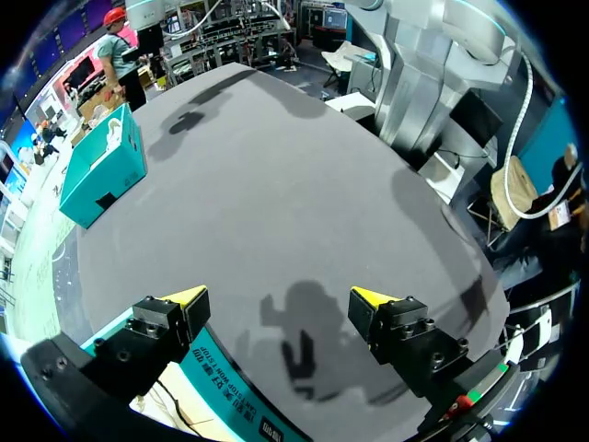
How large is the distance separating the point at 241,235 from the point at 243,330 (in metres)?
0.178

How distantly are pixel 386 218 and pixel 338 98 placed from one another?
36.30 inches

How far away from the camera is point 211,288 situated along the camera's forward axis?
0.323 metres

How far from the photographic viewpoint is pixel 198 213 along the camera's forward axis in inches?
15.37

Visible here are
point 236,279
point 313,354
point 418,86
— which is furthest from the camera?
point 418,86

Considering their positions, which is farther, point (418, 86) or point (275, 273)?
point (418, 86)

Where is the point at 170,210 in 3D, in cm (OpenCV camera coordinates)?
(-27.4, -2.4, 39.5)

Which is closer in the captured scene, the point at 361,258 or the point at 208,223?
the point at 361,258

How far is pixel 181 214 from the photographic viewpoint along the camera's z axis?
0.390m

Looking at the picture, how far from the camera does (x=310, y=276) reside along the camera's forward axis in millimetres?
334

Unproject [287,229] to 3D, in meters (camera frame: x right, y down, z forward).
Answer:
(-0.001, 0.017, 0.373)

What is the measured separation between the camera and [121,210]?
0.397 metres

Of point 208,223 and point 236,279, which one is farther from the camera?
point 208,223

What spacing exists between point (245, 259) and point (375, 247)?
25.0 centimetres

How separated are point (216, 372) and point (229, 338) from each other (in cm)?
8.1

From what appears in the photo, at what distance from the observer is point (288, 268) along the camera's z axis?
341 millimetres

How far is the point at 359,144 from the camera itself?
478 millimetres

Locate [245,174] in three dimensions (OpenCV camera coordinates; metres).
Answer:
(-0.099, -0.106, 0.433)

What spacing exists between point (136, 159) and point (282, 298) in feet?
1.725

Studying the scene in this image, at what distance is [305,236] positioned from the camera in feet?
1.205

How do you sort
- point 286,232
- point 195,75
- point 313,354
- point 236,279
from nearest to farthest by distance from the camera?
point 313,354, point 236,279, point 286,232, point 195,75

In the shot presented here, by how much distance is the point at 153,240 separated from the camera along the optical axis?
0.361 metres

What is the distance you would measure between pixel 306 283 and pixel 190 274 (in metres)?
0.221
